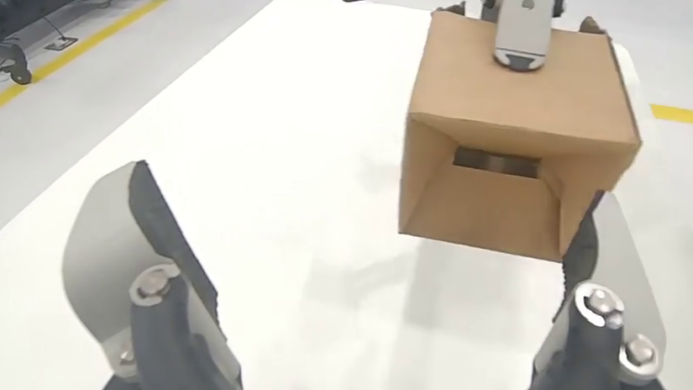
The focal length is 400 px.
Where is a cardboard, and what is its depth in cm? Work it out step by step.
Pixel: (572, 133)
Endpoints: (407, 123), (635, 155)
Span in pixels = √((635 - 407)² + (155 - 123)²) = 230 px
Physical span ≈ 7.9 cm
Depth = focal length × physical span / span in pixels = 400 × 7.9 / 230 = 13.7 cm
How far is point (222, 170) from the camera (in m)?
0.397
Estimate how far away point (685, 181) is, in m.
1.259
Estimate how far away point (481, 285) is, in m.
0.317
